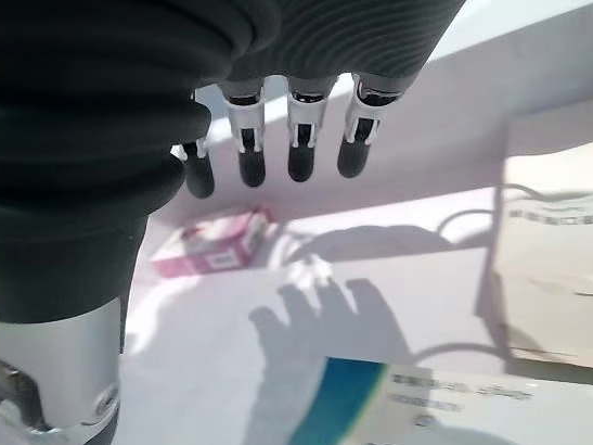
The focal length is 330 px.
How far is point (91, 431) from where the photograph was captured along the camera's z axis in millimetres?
71

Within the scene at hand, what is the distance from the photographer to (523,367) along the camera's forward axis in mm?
141

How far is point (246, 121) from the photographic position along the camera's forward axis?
0.407ft

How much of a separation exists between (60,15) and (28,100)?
0.011 meters

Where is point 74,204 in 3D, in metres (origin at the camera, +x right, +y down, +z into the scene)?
(-0.033, -0.003, 0.048)

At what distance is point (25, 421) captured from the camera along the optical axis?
0.206ft

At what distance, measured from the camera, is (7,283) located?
0.050 metres

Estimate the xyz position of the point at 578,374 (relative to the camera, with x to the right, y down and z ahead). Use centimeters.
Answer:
(10.8, 5.8, 13.2)

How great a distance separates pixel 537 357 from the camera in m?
0.139

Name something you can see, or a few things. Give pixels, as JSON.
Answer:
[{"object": "blue-and-white medicine box", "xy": [437, 426]}, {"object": "pink box", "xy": [214, 246]}, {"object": "larger white box", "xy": [567, 257]}]

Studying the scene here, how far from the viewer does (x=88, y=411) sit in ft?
0.223

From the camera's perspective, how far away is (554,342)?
0.454ft
